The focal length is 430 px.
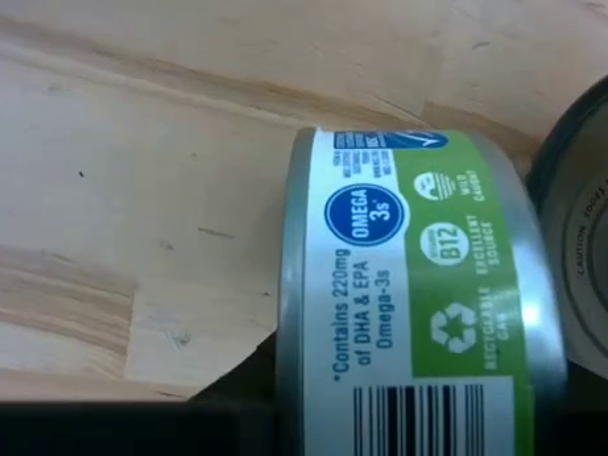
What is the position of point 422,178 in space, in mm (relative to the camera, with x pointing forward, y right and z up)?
(69, 20, 8)

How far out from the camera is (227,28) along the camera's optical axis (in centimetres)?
9.9

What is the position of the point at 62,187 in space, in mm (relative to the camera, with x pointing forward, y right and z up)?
(114, -60, 10)

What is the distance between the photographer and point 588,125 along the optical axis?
9.4cm

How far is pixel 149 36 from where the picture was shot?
0.326ft

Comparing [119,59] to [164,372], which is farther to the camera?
[164,372]

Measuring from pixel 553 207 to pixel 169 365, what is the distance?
12.5 cm

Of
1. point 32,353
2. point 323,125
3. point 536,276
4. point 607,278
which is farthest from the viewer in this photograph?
point 32,353

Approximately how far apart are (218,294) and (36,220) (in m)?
0.051

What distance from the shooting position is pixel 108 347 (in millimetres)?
138

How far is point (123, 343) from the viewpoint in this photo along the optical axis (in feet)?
0.453

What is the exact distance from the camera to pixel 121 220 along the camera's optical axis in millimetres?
119

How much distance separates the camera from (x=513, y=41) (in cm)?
10.4

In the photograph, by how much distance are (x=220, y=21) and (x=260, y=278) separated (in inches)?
2.75

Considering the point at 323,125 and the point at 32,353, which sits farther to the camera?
the point at 32,353

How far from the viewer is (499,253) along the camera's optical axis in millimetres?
60

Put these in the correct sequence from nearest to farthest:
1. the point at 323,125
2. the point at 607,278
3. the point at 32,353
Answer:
the point at 607,278
the point at 323,125
the point at 32,353

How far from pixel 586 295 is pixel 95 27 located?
12.5cm

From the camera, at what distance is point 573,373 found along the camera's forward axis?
6.1cm

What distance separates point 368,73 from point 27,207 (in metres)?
0.093

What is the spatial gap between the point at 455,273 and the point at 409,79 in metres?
0.066

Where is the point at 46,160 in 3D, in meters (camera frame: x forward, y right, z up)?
(0.110, -0.062, 0.016)

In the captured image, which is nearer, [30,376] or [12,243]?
[12,243]
